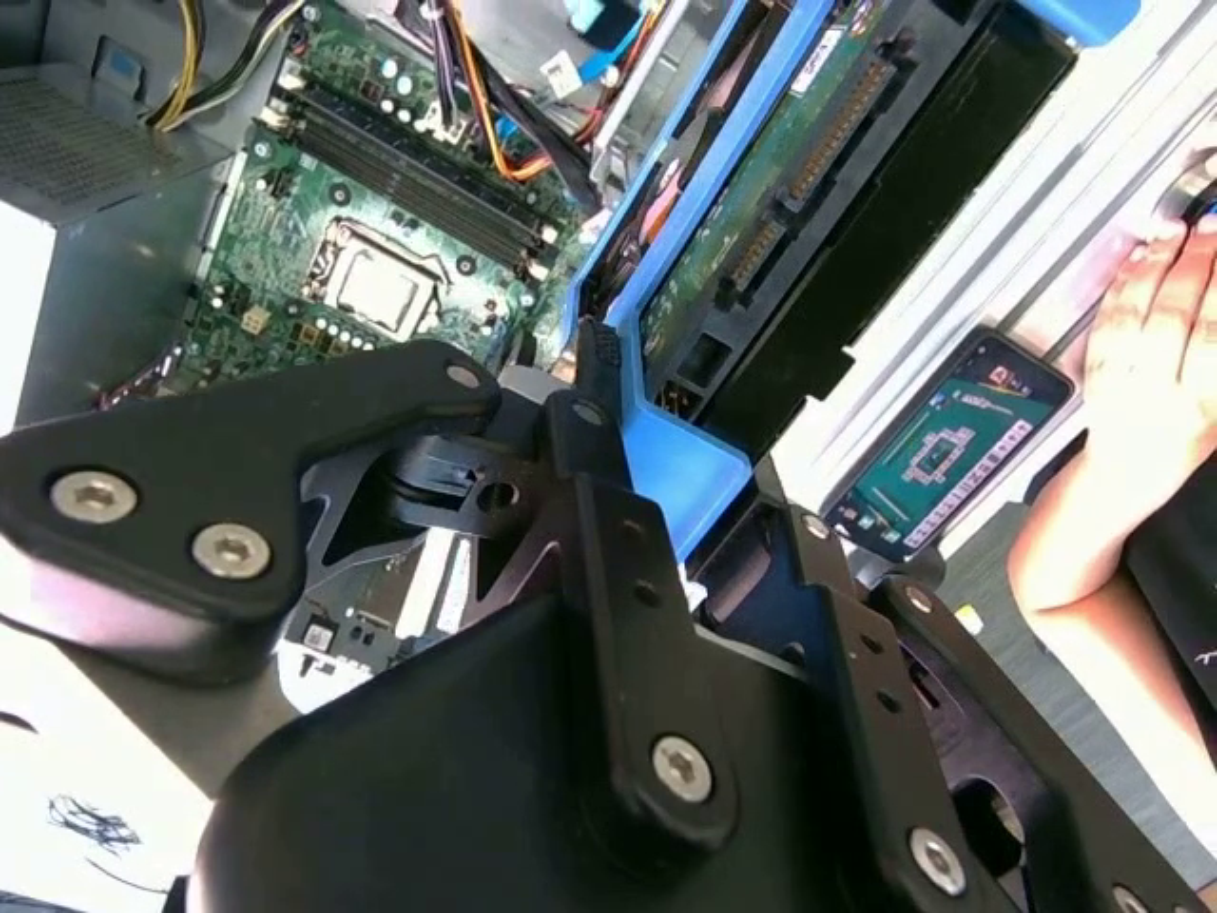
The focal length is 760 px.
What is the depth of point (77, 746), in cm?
6.3
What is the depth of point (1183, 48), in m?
0.380
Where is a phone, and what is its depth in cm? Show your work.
Pixel: (985, 404)
Opposite edges: (860, 544), (1029, 356)
Size in the image = sqrt((1029 - 860)^2 + (544 - 356)^2) = 253 px
Real size ≈ 16.1 cm
Depth = focal length * real size / size in the image = 760 * 16.1 / 253 = 48.4 cm
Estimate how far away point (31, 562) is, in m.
0.058
